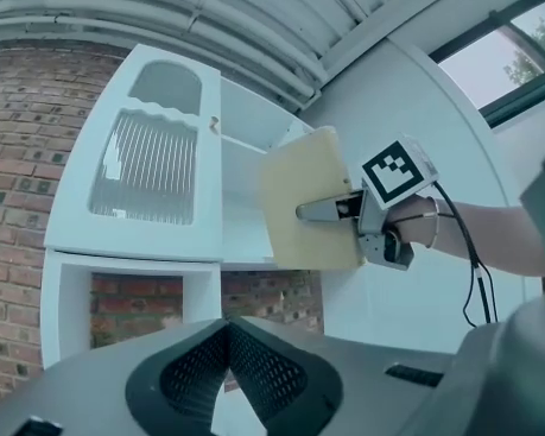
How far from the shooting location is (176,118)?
0.34 meters

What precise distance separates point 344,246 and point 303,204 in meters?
0.09

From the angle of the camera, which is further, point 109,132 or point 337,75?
point 337,75

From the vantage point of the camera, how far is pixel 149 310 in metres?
0.42

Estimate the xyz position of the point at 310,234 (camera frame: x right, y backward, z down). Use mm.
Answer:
(62, -297, 27)

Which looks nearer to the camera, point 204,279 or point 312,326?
point 204,279

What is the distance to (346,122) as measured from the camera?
1305 millimetres

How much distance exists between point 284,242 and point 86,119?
869 millimetres

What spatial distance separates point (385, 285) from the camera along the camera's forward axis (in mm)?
702

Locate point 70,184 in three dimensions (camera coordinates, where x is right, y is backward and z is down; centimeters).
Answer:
(-30.7, -16.9, -6.0)

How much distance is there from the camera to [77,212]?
170 mm

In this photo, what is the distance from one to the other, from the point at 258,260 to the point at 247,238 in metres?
0.31

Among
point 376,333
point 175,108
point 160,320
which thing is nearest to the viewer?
point 175,108

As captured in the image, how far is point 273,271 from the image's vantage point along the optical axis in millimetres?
832

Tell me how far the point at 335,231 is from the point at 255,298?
57.2cm

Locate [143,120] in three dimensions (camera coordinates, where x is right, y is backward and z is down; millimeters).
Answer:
(-263, -294, -217)

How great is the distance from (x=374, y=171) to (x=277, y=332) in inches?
7.85

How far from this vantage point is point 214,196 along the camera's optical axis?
34.6cm

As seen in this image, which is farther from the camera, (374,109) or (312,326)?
(374,109)

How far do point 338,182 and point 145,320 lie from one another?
2.020ft

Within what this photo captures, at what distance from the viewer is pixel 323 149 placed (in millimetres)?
265

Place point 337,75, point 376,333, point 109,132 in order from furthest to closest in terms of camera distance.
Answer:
point 337,75 → point 376,333 → point 109,132

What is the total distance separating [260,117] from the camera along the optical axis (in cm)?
74.7
